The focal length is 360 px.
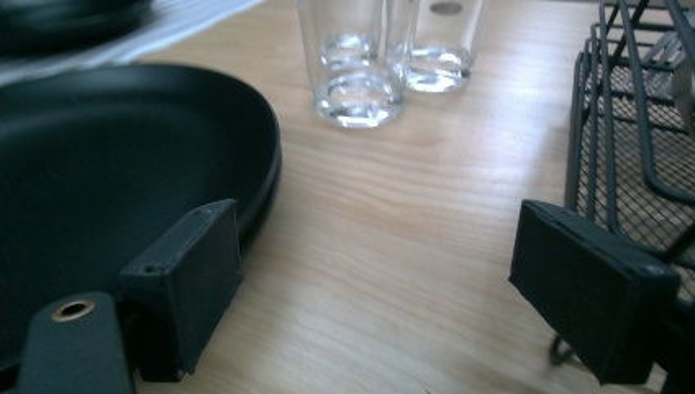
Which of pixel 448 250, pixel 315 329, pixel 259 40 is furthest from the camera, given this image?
pixel 259 40

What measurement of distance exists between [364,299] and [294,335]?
30 mm

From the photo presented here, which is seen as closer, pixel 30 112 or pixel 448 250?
pixel 448 250

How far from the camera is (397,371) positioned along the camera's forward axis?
4.72 inches

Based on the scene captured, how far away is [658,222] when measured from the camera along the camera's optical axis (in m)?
0.163

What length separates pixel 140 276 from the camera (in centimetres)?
6.2

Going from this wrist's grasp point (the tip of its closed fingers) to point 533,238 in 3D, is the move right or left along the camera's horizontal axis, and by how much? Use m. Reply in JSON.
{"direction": "right", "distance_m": 0.032}

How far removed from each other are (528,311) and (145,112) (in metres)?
0.224

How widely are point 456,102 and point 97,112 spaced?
9.12 inches

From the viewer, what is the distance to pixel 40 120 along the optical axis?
20.8cm

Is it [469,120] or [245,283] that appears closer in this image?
[245,283]

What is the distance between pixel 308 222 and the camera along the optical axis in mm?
171

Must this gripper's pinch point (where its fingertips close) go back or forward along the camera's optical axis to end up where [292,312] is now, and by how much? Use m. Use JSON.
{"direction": "forward", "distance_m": 0.024}

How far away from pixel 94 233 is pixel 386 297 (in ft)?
0.427

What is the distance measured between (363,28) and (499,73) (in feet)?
0.489

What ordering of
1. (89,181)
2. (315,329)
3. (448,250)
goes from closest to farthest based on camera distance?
(315,329)
(448,250)
(89,181)

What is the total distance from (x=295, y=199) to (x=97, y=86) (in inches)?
5.87

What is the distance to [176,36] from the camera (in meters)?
0.366

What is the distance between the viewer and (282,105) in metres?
0.254

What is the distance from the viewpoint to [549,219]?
0.074 m

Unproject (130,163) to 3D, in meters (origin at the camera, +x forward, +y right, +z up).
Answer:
(0.186, -0.113, 0.018)

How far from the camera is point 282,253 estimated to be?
0.519ft

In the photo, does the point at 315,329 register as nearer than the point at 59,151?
Yes

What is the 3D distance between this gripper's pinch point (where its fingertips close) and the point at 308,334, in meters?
0.052

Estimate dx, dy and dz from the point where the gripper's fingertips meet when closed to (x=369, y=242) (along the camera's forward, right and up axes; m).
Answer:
(0.049, 0.002, -0.014)

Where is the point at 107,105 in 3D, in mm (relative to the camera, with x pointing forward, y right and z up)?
(216, -146, 55)

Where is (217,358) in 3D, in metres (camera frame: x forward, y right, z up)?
(0.125, -0.045, -0.057)
